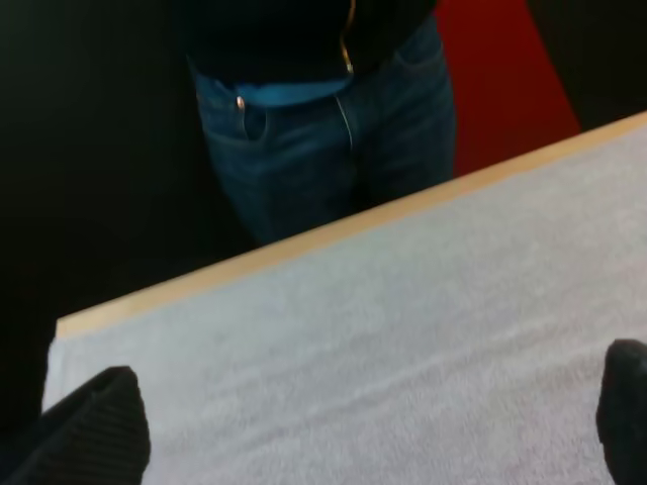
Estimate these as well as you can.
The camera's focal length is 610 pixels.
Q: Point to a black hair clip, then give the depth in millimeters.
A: Not in this picture
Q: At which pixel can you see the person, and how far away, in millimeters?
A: 325,153, 769 mm
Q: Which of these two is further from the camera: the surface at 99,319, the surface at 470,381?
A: surface at 99,319
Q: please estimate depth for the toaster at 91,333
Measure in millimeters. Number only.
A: No toaster visible
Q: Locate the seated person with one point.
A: Seated person not visible
